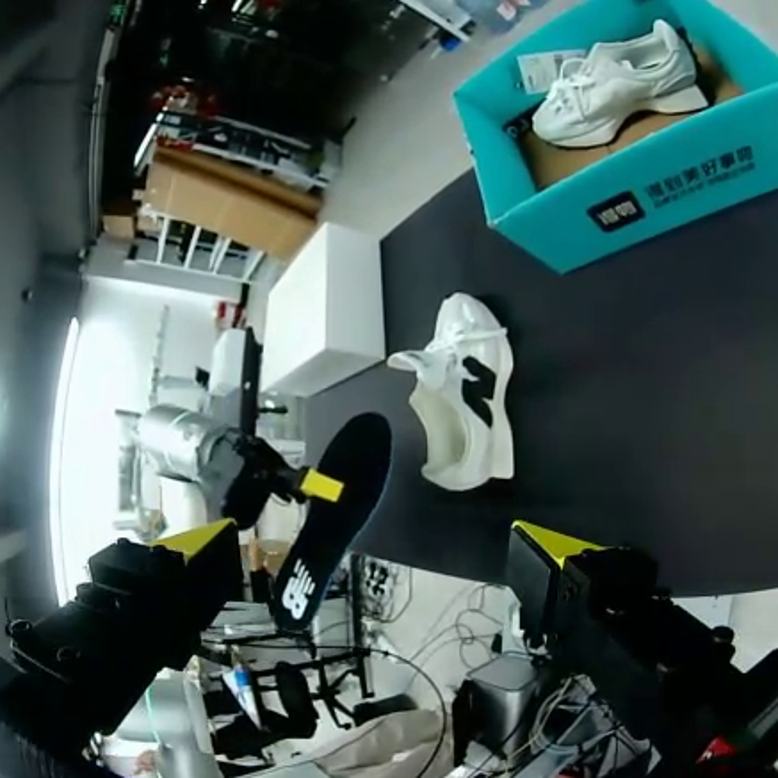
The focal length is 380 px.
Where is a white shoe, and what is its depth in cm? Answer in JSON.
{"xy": [463, 367], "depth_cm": 49.1}
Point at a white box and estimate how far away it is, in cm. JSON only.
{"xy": [324, 332], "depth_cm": 69.6}
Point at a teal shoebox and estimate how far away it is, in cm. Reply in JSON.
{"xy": [574, 207], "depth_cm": 31.1}
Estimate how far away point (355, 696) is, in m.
1.87
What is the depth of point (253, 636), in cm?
196.3
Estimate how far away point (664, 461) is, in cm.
31.3
